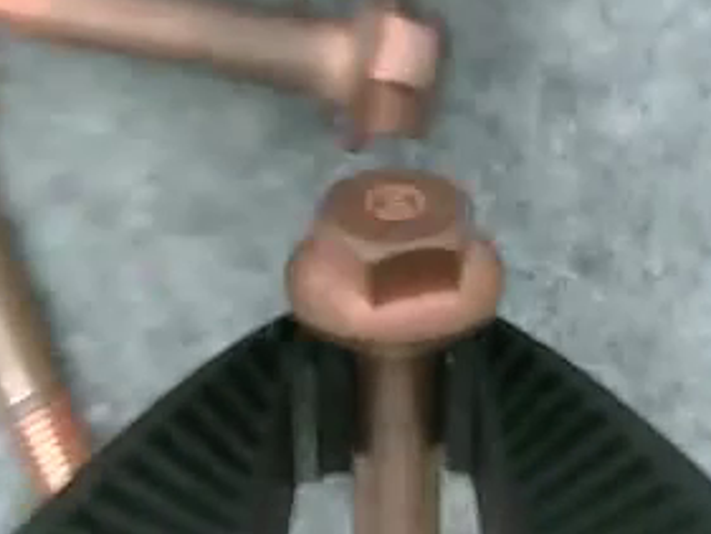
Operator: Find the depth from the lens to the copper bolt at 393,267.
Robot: 10 cm, roughly.
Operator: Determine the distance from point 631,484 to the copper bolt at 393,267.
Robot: About 3 cm apart.
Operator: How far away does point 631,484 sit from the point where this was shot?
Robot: Around 9 cm.
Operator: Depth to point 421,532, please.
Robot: Close to 13 cm.
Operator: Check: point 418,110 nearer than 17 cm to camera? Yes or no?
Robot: Yes
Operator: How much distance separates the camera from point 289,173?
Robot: Point 289,173 sits about 15 cm away.
